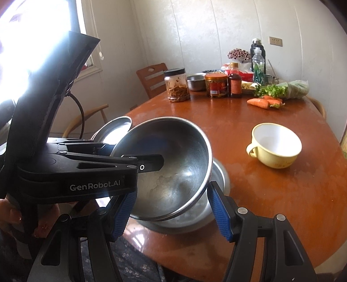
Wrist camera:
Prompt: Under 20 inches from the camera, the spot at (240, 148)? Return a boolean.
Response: true

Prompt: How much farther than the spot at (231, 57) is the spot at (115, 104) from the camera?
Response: 13.2 inches

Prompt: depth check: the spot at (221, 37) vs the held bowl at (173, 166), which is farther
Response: the spot at (221, 37)

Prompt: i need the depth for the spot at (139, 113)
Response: 21.9 inches

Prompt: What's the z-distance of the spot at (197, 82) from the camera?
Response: 24.7 inches

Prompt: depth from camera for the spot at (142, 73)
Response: 46.0 inches

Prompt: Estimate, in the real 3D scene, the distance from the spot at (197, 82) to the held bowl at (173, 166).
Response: 22.3 inches

